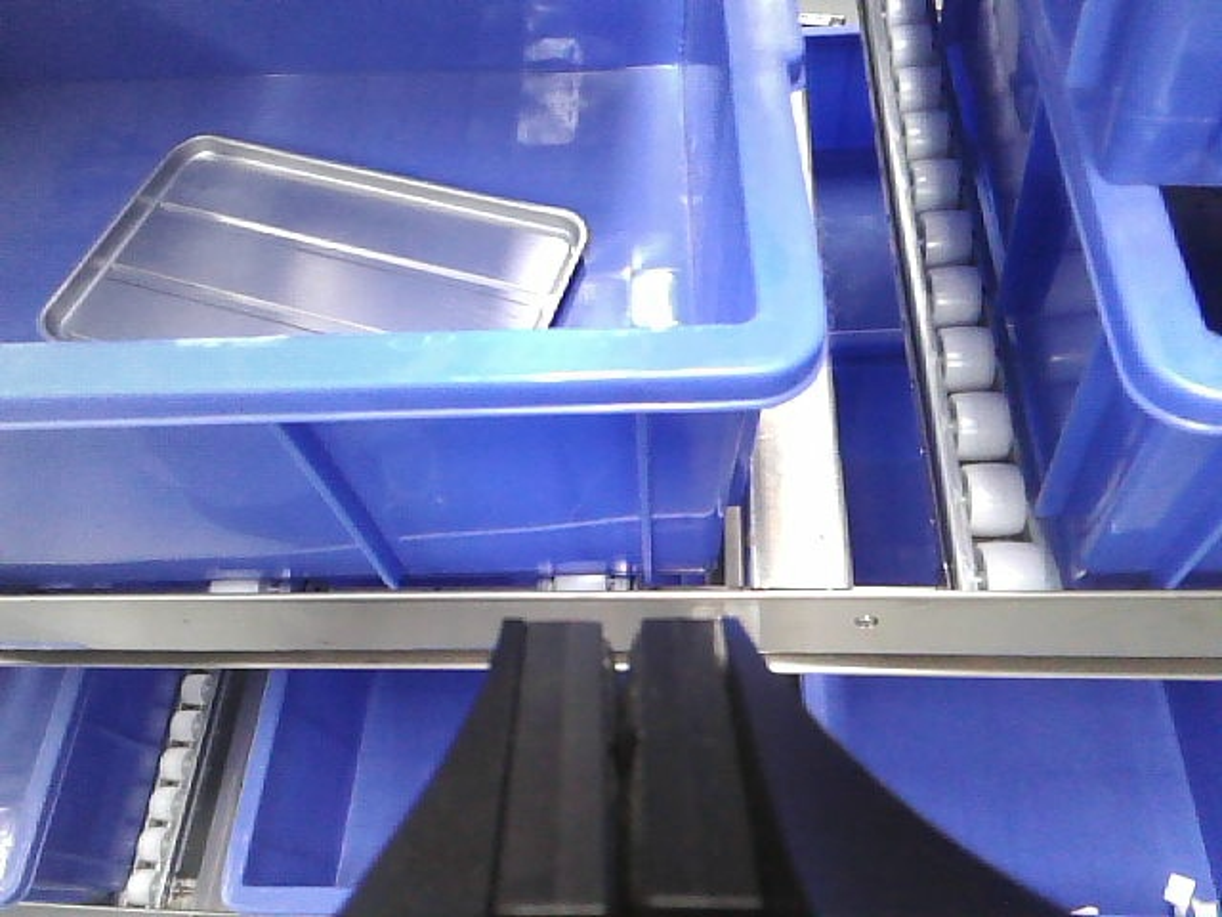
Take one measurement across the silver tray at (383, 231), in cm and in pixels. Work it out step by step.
Real size ~ 25.3 cm
Endpoints: (99, 240), (584, 226)
Apparent size = sqrt((584 - 99)**2 + (240 - 226)**2) = 485 px
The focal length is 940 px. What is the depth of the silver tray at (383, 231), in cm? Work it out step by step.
Depth = focal length * real size / apparent size = 940 * 25.3 / 485 = 49.0 cm
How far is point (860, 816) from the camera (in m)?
0.08
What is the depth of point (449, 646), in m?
0.41
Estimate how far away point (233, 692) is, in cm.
83.2
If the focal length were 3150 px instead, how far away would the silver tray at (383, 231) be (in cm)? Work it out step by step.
Depth = focal length * real size / apparent size = 3150 * 25.3 / 485 = 164.3 cm
